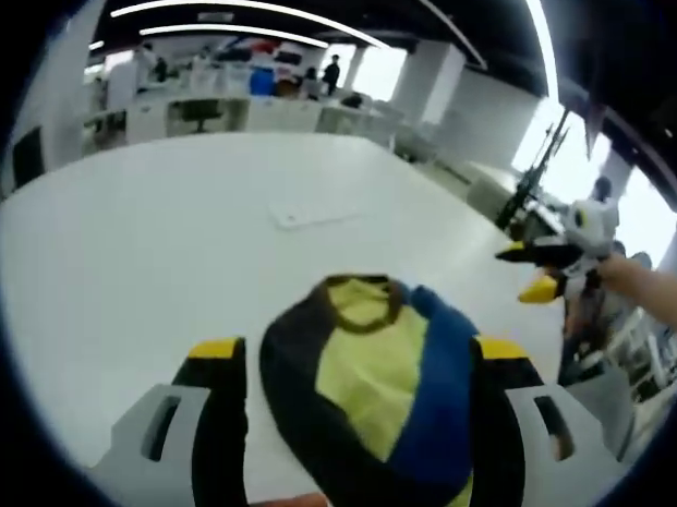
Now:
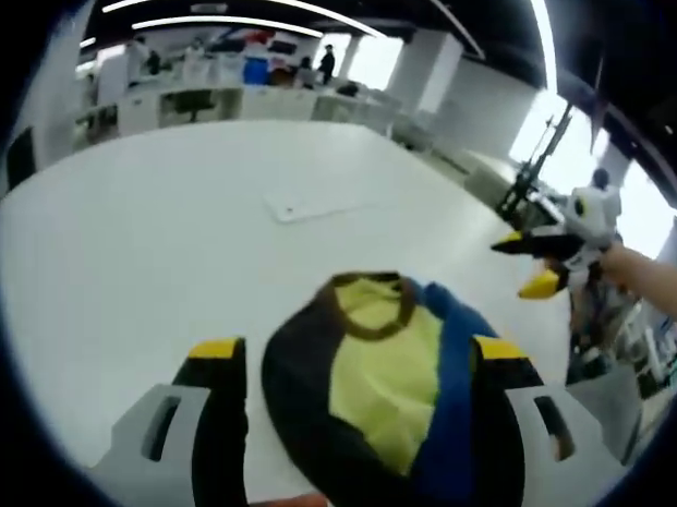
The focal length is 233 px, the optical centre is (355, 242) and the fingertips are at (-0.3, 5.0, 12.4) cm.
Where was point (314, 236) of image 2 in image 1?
[313, 241]
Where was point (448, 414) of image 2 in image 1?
[429, 405]
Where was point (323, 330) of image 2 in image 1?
[315, 324]
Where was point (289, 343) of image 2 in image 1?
[284, 332]
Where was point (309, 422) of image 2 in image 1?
[302, 405]
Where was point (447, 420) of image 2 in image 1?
[427, 410]
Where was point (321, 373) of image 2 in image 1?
[311, 360]
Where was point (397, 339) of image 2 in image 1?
[383, 334]
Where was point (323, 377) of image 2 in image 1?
[313, 363]
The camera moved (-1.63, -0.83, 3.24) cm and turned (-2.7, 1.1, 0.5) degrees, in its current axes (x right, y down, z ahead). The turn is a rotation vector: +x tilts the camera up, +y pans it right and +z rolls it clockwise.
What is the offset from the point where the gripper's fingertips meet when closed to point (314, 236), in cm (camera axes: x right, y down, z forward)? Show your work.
Match in image 1: (313, 241)
Lens distortion: small
With the camera's turn undone = (313, 241) rotated by (2.7, -1.1, -0.5) degrees = (308, 230)
Parallax in x = 308 - 314 = -6 px, too small to triangulate
Estimated depth ≈ 35.4 cm
Right of the camera = (x - centre x) * depth / focal length = (314 - 355) * 35.4 / 233 = -6.2 cm
Down from the camera = (y - centre y) * depth / focal length = (236 - 242) * 35.4 / 233 = -0.9 cm
From the fingertips = (right, down, depth) - fingertips = (-6.2, -0.9, 35.4) - (-0.3, 5.0, 12.4) = (-5.9, -5.9, 23.0) cm
Would closing now pinch that exact spot? no
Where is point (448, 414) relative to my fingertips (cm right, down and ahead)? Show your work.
Match in image 1: (429, 405)
Lens distortion: too large to triangulate
Estimated depth ≈ 16.8 cm
Right of the camera ≈ 9.2 cm
Down from the camera ≈ 17.0 cm
From the fingertips = (right, down, depth) - fingertips = (9.2, 17.0, 16.8) - (-0.3, 5.0, 12.4) = (9.5, 12.0, 4.4) cm
Would closing now pinch that exact spot? no
